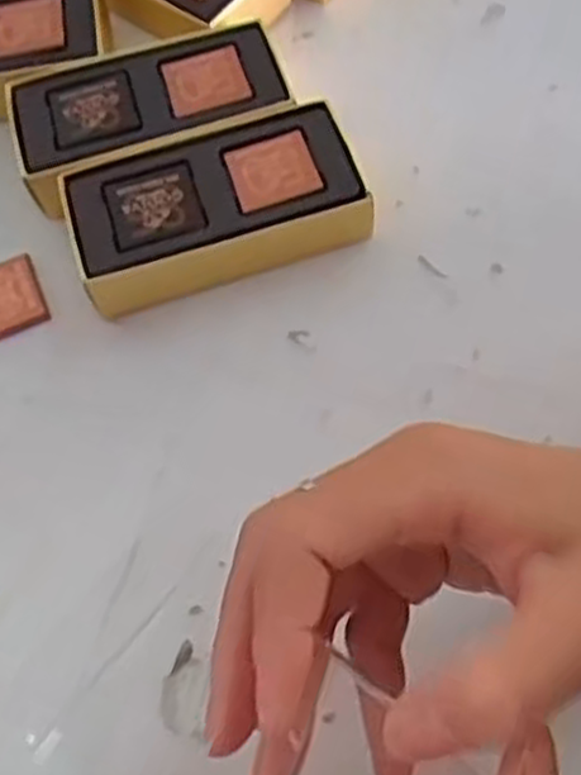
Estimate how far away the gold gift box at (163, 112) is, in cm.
39.8
